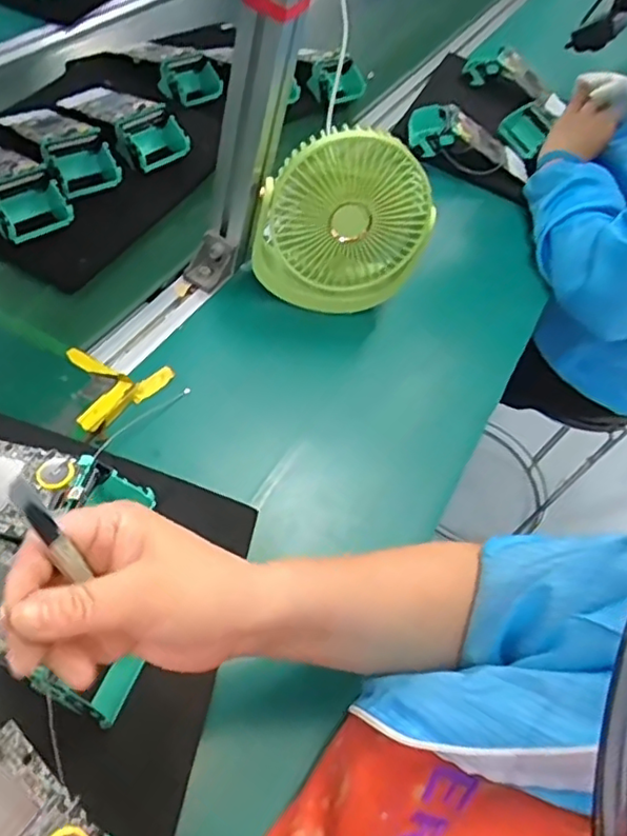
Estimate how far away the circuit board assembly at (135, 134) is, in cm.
74.9
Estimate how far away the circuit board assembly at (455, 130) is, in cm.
82.6
